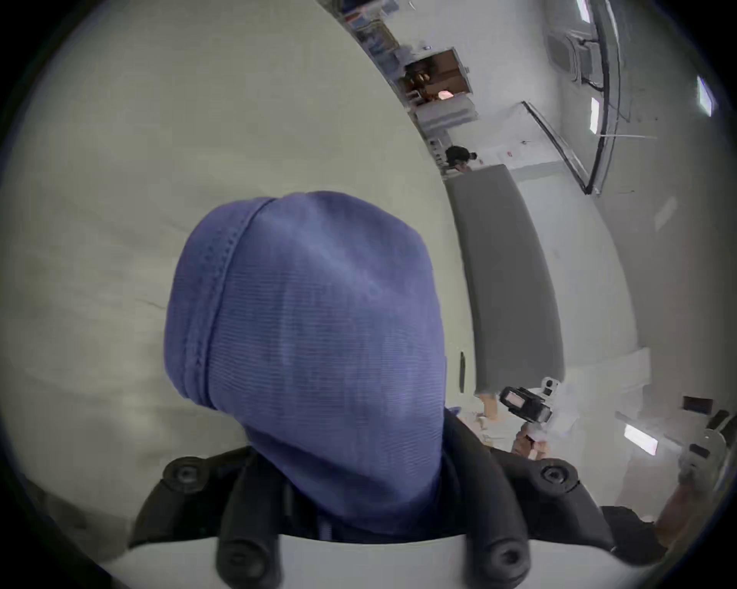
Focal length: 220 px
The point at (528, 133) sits 5.1 m from the camera.
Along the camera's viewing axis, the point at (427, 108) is 5.0 m out.
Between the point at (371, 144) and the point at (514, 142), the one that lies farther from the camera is the point at (514, 142).
